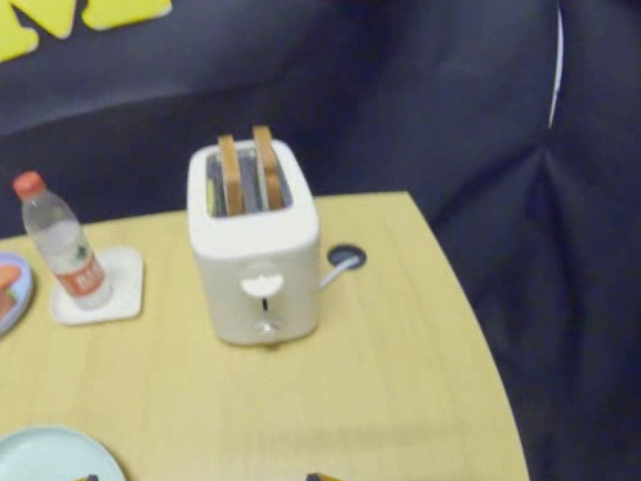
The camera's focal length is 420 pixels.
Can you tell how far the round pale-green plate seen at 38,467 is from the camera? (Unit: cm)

About 28.9 cm.

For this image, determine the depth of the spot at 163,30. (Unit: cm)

About 54.9 cm.

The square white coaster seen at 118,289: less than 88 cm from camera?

Yes.

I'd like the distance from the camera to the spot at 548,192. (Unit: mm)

About 721 mm.

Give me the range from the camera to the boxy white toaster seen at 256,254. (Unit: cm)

About 35.7 cm.

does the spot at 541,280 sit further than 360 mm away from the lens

Yes.

